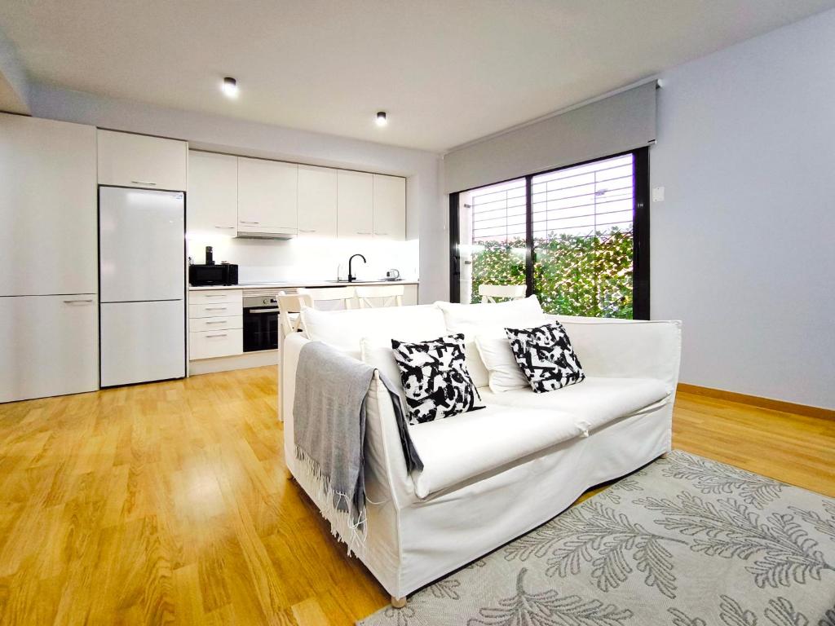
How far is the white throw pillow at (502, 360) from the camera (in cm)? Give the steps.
Edge pixels: (491, 330), (510, 390)
True size ≈ 32.4 cm
Apparent size = √((510 - 491)² + (390 - 330)²) = 63 px
Focal length ≈ 440 px
Distance = focal length × true size / apparent size = 440 × 32.4 / 63 = 226.3 cm
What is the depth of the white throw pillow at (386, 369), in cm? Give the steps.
Edge pixels: (385, 337), (406, 411)
True size ≈ 32.2 cm
Apparent size = √((406 - 385)² + (411 - 337)²) = 77 px
Distance = focal length × true size / apparent size = 440 × 32.2 / 77 = 184.0 cm
